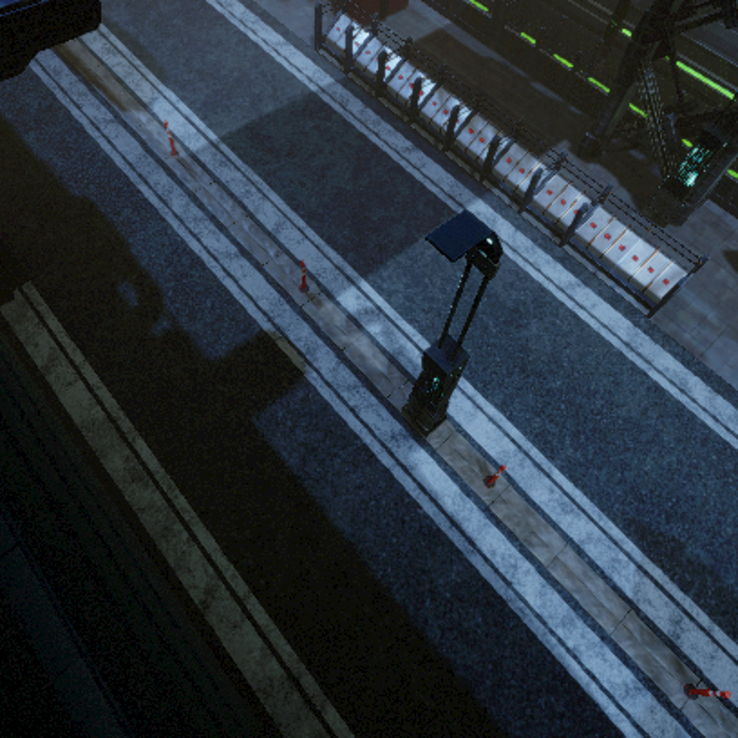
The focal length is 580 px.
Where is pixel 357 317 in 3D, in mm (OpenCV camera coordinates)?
(-243, -1050, 11266)

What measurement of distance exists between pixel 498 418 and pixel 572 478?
1574mm

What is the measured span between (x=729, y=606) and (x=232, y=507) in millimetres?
7979

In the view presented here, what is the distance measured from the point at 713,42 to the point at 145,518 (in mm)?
16761

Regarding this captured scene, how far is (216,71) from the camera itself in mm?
14094

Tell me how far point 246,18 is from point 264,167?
567cm

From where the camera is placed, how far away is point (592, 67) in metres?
14.4

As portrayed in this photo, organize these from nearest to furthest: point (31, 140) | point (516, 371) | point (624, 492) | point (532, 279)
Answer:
point (624, 492) < point (516, 371) < point (532, 279) < point (31, 140)

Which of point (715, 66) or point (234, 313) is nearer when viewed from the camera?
point (234, 313)

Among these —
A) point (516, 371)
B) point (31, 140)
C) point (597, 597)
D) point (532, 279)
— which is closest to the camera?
point (597, 597)

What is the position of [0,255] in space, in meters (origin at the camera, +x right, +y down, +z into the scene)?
(-6.58, -2.05, 10.24)

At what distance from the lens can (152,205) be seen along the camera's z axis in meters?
12.1

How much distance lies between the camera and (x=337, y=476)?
389 inches

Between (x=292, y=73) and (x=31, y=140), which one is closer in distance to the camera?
(x=31, y=140)

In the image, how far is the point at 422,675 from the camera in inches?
344

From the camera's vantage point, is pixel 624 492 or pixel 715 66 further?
pixel 715 66

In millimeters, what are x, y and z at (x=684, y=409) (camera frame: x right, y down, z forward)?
(5859, 711, 10839)

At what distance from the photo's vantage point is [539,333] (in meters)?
11.3

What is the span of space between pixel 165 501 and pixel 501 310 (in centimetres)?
706

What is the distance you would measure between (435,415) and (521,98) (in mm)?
9632

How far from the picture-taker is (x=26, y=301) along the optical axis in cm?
1091

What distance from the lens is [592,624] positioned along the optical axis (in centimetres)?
919

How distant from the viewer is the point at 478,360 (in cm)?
1099
